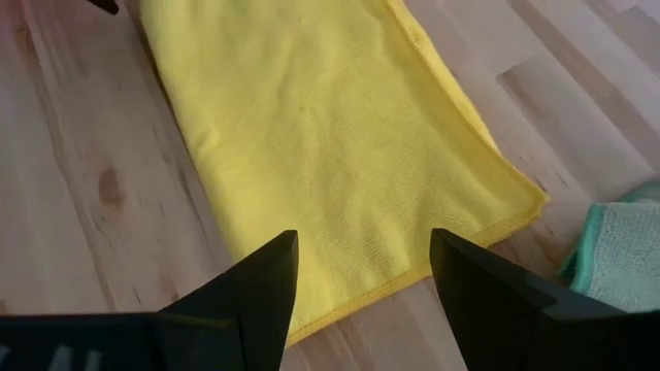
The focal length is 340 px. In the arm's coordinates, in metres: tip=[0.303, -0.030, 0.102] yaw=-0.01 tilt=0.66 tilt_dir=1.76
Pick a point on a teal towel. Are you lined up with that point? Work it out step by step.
Teal towel: at (611, 271)
Spot straight below the gripper: (378, 264)
Error right in the image ~ 0.115 m
Error up in the image ~ -0.007 m
Image right, in the arm's axes = (cos(yaw), sin(yaw)) = (cos(-0.01), sin(-0.01)) = (1.000, -0.010)
Image up, in the arm's axes = (-sin(yaw), cos(yaw)) = (0.010, 1.000)
Move = error right * image right + error up * image up = 0.115 * (1.000, -0.010) + (-0.007) * (0.010, 1.000) = (0.115, -0.008) m
New position = tip + move = (0.303, -0.030) + (0.115, -0.008) = (0.418, -0.038) m
Length of the move = sqrt(0.115**2 + (-0.008)**2) = 0.115 m
Lined up (within 0.02 m)? 0.115 >= 0.02, so no
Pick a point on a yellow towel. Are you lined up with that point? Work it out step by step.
Yellow towel: at (344, 154)
Spot straight below the gripper: (378, 264)
Error right in the image ~ -0.021 m
Error up in the image ~ 0.076 m
Image right, in the arm's axes = (cos(yaw), sin(yaw)) = (cos(-0.01), sin(-0.01)) = (1.000, -0.010)
Image up, in the arm's axes = (-sin(yaw), cos(yaw)) = (0.010, 1.000)
Move = error right * image right + error up * image up = -0.021 * (1.000, -0.010) + 0.076 * (0.010, 1.000) = (-0.020, 0.076) m
New position = tip + move = (0.303, -0.030) + (-0.020, 0.076) = (0.283, 0.046) m
Length of the move = sqrt((-0.020)**2 + 0.076**2) = 0.079 m
Lined up (within 0.02 m)? 0.079 >= 0.02, so no
